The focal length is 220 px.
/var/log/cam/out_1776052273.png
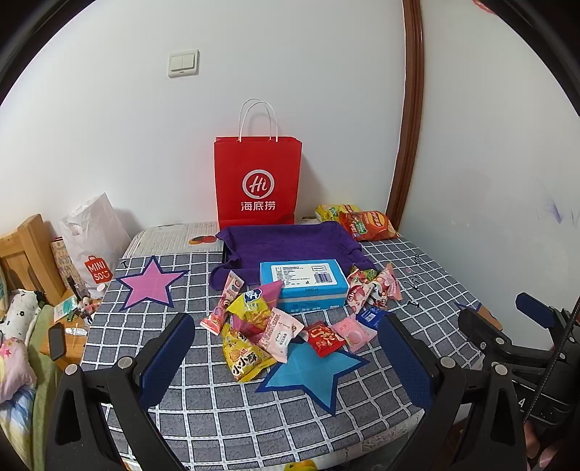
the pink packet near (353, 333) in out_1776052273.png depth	0.336 m
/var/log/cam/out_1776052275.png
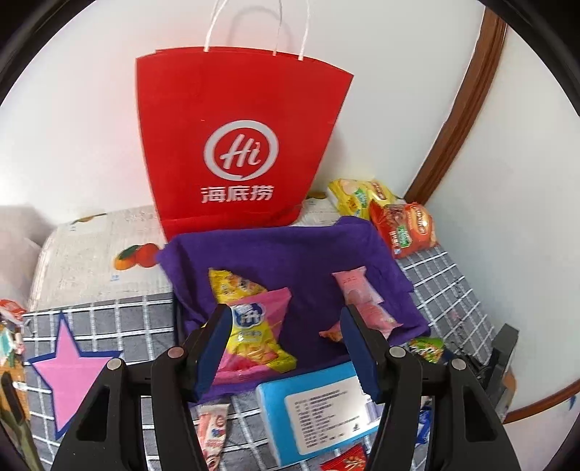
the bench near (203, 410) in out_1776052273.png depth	0.222 m
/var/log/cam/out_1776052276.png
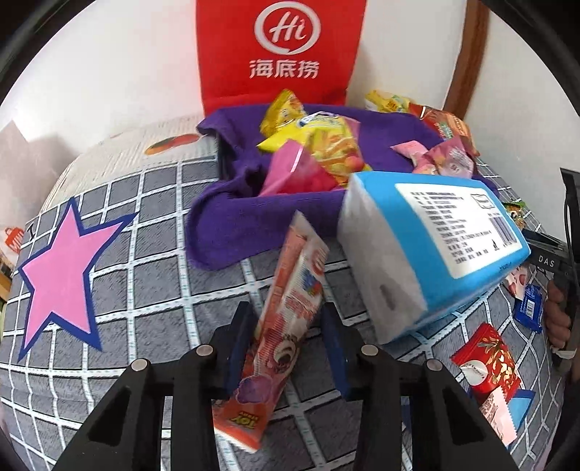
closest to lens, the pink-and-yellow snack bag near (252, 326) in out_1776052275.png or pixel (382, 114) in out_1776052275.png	the pink-and-yellow snack bag near (252, 326) in out_1776052275.png
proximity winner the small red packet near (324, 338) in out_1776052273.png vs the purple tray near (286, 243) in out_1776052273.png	the small red packet
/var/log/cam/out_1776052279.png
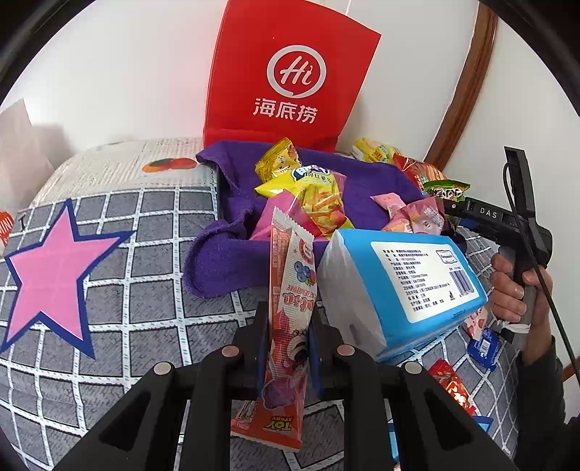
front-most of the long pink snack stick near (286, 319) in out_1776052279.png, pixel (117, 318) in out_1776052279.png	the long pink snack stick near (286, 319) in out_1776052279.png
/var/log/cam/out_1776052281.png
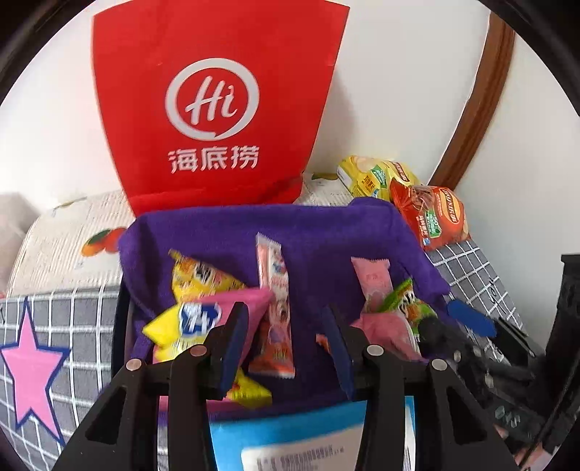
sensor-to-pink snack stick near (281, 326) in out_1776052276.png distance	0.090 m
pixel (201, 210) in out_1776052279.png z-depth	0.213 m
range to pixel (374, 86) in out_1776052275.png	0.317 m
